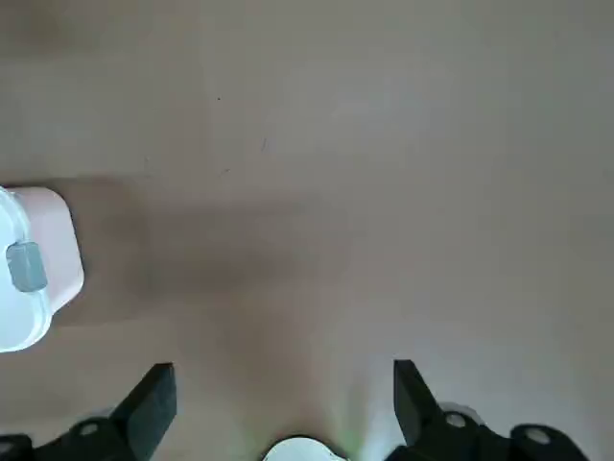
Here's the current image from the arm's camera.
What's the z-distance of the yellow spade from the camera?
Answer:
This photo doesn't show any yellow spade.
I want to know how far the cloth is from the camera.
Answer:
I can't find the cloth in this picture.
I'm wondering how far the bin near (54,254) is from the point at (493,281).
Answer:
It's about 27.6 inches.
